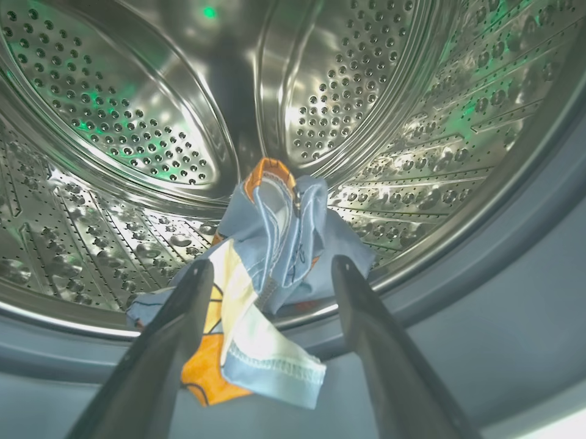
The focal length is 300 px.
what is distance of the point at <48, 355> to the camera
approx. 141 millimeters
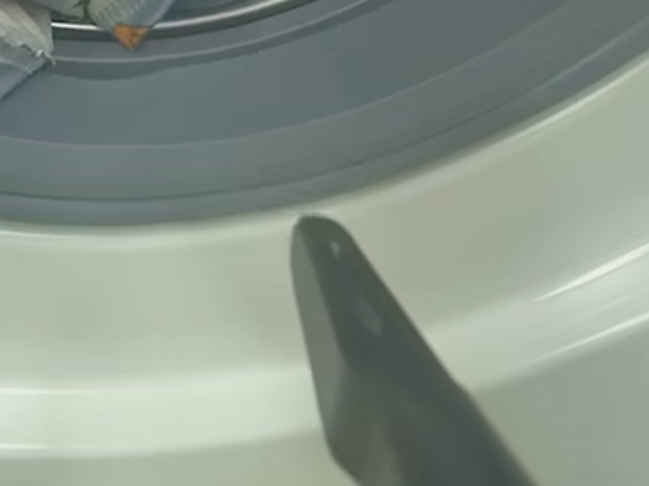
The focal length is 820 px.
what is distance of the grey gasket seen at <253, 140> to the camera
approx. 192 millimeters
